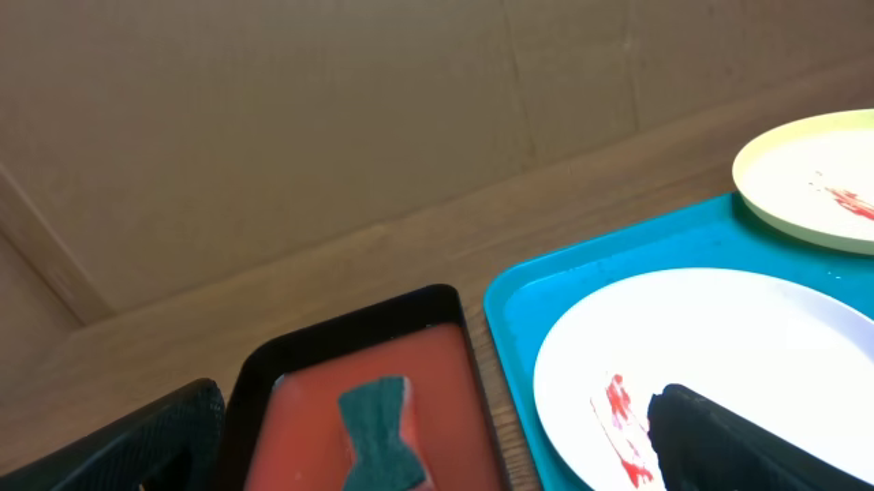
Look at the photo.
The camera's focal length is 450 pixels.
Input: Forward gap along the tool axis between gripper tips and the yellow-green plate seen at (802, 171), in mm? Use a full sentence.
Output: The axial distance from the jaws to the yellow-green plate seen at (802, 171) is 297 millimetres.
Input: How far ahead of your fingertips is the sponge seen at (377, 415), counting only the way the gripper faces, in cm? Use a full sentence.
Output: Measured along the approach axis, the fingertips are short of the sponge seen at (377, 415) by 14.0 centimetres.
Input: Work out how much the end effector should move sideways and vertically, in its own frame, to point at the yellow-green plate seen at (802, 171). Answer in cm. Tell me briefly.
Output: The gripper should go 31.2 centimetres right and 3.5 centimetres down.
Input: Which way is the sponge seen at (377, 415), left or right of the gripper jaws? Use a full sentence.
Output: Compared with the jaws, the sponge seen at (377, 415) is off to the left.
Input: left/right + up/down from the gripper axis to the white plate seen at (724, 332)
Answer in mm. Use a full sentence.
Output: It's 183 millimetres right and 100 millimetres down in the gripper's frame.
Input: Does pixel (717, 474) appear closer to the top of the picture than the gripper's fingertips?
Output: No.
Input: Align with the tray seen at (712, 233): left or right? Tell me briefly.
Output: The tray seen at (712, 233) lies to the gripper's right.
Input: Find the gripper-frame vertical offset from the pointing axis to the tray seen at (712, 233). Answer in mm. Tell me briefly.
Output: Shift 82 millimetres down.
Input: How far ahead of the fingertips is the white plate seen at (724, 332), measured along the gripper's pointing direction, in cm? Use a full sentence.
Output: The gripper's remaining advance to be level with the white plate seen at (724, 332) is 15.8 centimetres.
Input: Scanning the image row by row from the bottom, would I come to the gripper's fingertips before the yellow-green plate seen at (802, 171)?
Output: Yes.
